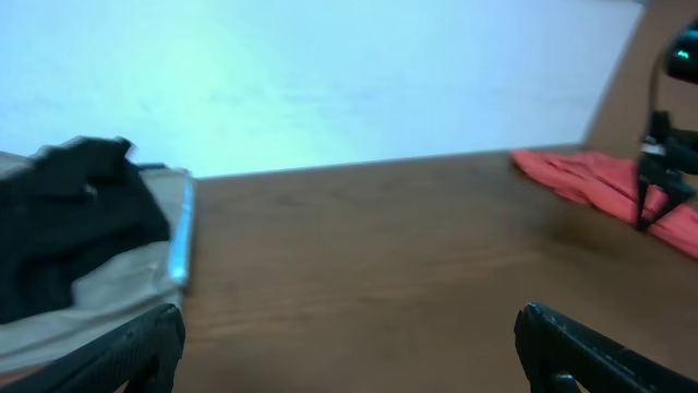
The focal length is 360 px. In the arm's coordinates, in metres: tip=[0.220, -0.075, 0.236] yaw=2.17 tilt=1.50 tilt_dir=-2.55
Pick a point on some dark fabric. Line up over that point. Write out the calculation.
Dark fabric: at (81, 214)
Going straight down, the gripper lands: below the picture
Offset right in the picture ≈ -0.258 m
Offset up in the picture ≈ 0.230 m
Picture right, in the arm's axes = (cos(yaw), sin(yaw)) = (cos(2.17), sin(2.17)) = (-0.564, 0.826)
Picture up, in the arm's axes = (-sin(yaw), cos(yaw)) = (-0.826, -0.564)
Move = offset right × picture right + offset up × picture up = -0.258 × (-0.564, 0.826) + 0.230 × (-0.826, -0.564) = (-0.044, -0.343) m
Goal = tip + move = (0.220, -0.075) + (-0.044, -0.343) = (0.176, -0.418) m
Distance to move = √((-0.044)² + (-0.343)²) = 0.346 m
Lined up to begin with (within 0.02 m)? 0.346 ≥ 0.02, so no
